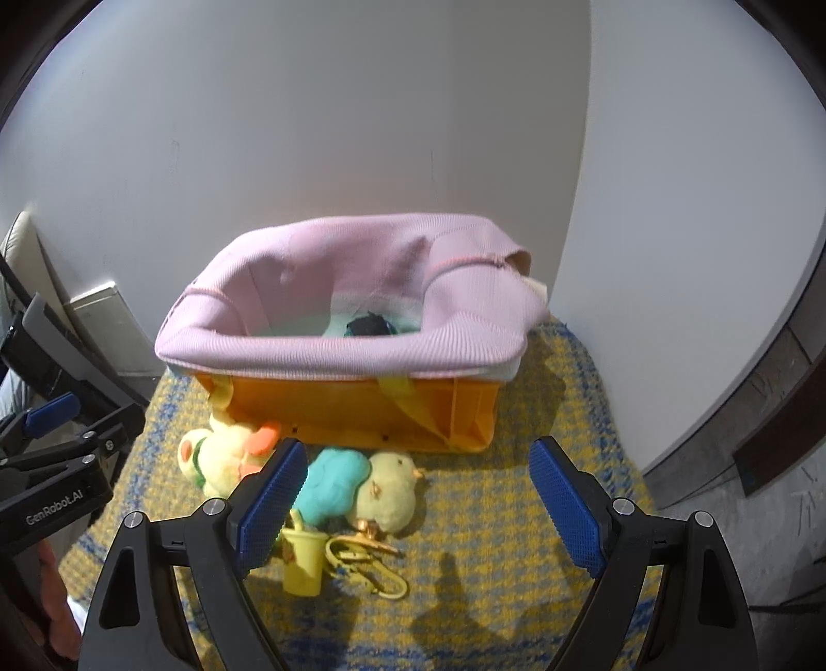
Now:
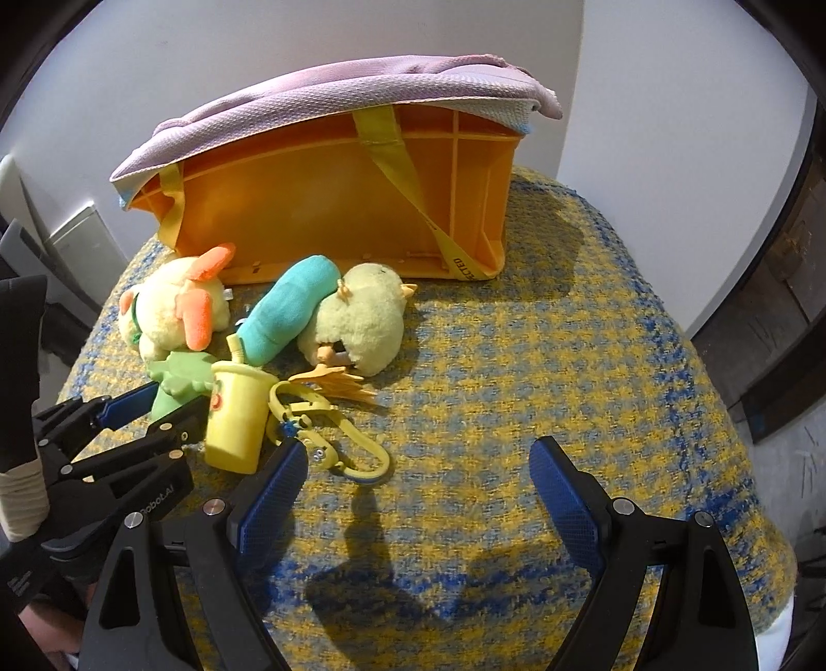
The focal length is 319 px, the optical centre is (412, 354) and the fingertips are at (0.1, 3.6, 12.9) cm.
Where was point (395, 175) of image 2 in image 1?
[408, 409]
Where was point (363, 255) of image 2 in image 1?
[382, 431]
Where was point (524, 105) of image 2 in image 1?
[510, 366]
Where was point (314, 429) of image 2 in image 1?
[358, 570]
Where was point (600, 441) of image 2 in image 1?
[549, 571]
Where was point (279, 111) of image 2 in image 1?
[316, 367]
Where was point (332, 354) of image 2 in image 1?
[368, 526]
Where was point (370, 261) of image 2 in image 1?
[390, 447]
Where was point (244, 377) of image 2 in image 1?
[307, 539]
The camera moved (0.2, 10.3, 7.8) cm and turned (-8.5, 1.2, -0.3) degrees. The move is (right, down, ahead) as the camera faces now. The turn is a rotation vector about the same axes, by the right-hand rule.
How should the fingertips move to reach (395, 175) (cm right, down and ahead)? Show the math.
Same point in image 1: (408, 409)
Lens distortion: too large to triangulate
Depth by eye ~ 16.0 cm
Right of the camera ~ -1.0 cm
Down from the camera ~ -10.2 cm
Offset = (right, down, depth) - fingertips = (-1.0, -10.2, 16.0) - (0.1, 3.6, 12.9) = (-1.1, -13.8, 3.1) cm
Would the fingertips close on that exact spot? no
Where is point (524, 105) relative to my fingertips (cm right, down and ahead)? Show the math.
Same point in image 1: (510, 366)
Lens distortion: too large to triangulate
Depth by eye ~ 11.6 cm
Right of the camera ~ 5.6 cm
Down from the camera ~ -12.6 cm
Offset = (right, down, depth) - fingertips = (5.6, -12.6, 11.6) - (0.1, 3.6, 12.9) = (5.5, -16.2, -1.3) cm
Would the fingertips close on that exact spot? no
